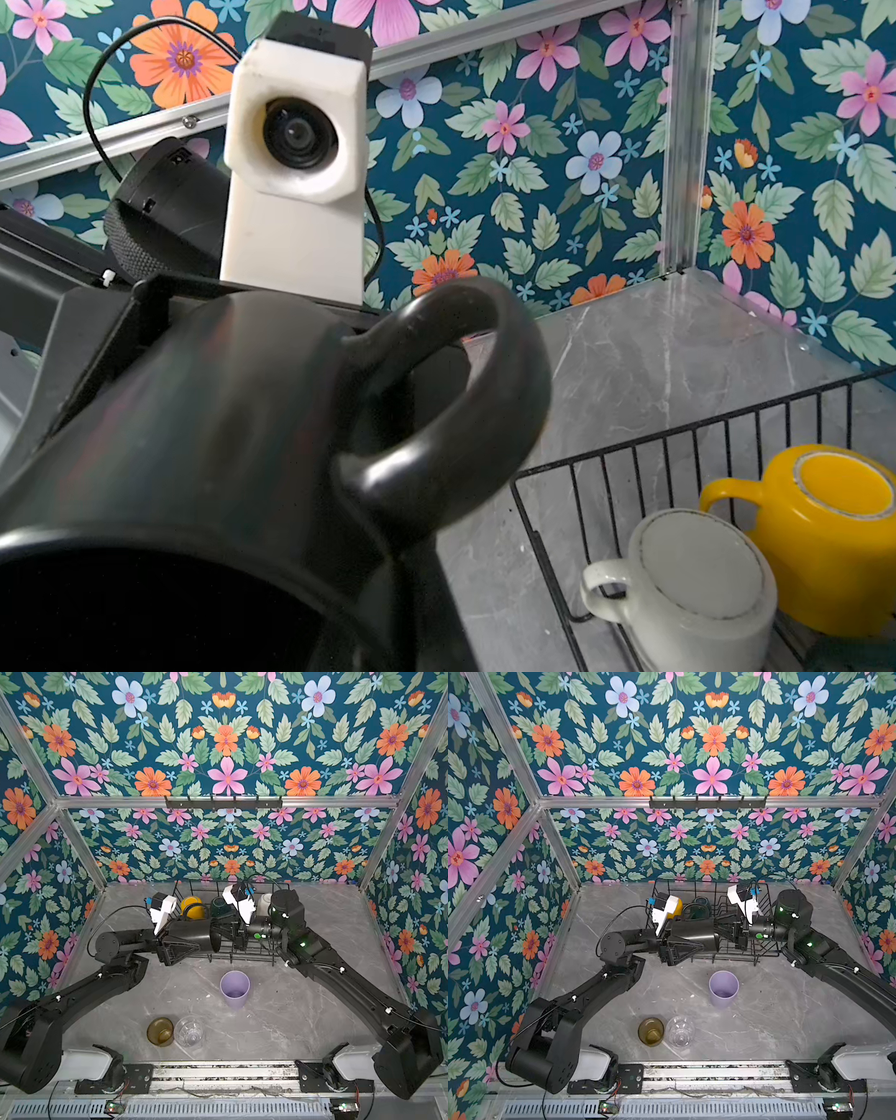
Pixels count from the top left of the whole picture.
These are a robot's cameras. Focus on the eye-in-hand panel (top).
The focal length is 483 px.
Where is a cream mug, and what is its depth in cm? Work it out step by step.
Location: (692, 604)
Endpoints: (641, 657), (752, 541)
Size in the image = sqrt((752 - 641)**2 + (657 - 541)**2) = 161 px
Actual size ~ 10.8 cm
Distance from the camera = focal length * actual size / size in the image = 483 * 10.8 / 161 = 32.4 cm
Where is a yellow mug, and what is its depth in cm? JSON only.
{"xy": [834, 552], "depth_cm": 30.1}
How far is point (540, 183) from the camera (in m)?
0.72
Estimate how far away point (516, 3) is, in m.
0.61
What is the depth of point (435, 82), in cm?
63.3
